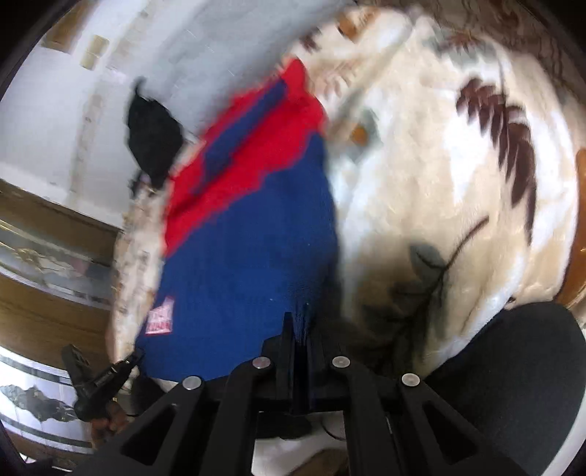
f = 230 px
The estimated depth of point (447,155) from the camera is four inches.
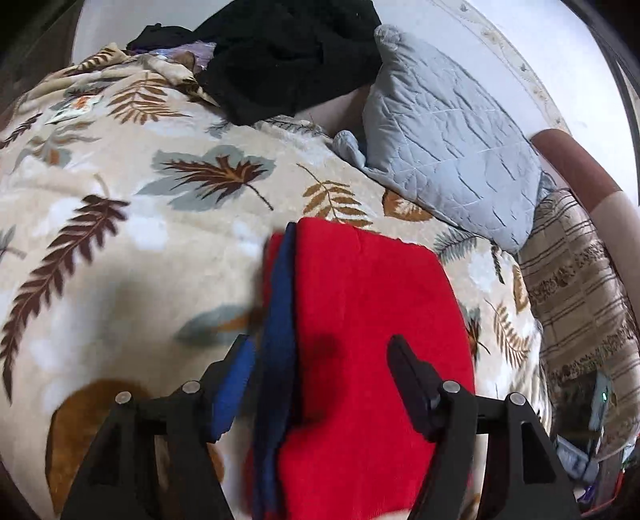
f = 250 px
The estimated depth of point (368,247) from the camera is nine inches.
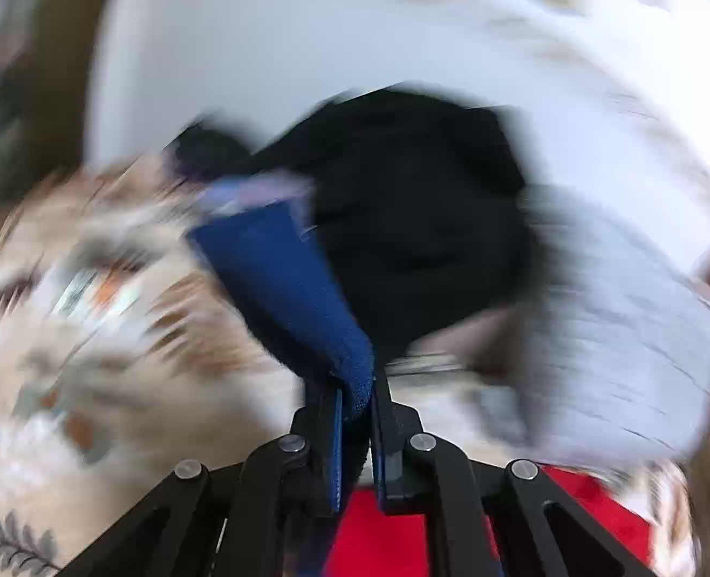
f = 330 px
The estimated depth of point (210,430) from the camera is ten inches.
